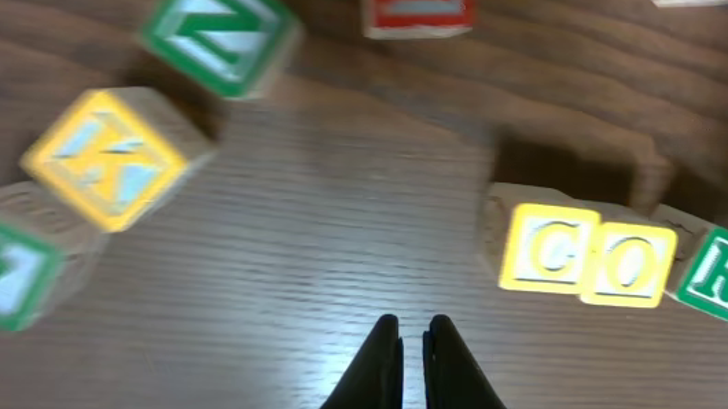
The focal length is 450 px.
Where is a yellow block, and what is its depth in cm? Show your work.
Location: (551, 229)
Edge pixels: (541, 291), (558, 207)
Span in the image = sqrt((558 - 541)^2 + (291 - 207)^2) = 86 px
Actual span ≈ 2.9 cm
Distance from the camera = focal length * actual span / span in the image = 450 * 2.9 / 86 = 15.2 cm
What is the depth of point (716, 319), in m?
0.199
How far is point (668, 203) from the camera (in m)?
0.183
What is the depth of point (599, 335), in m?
0.193
